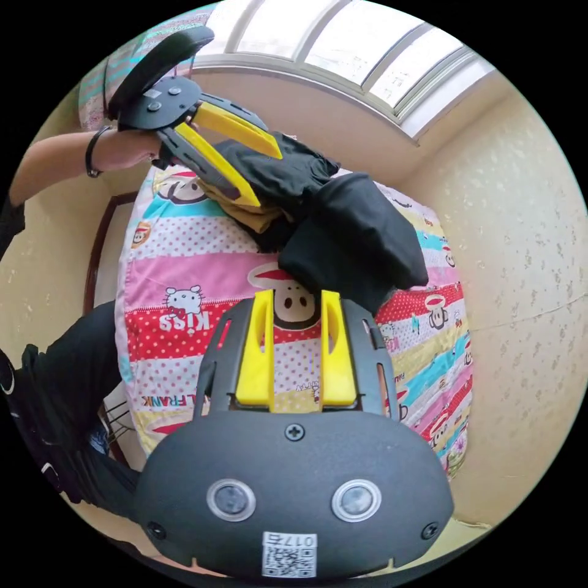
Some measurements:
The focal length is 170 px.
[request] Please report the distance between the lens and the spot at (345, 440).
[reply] The depth is 4.0 centimeters.
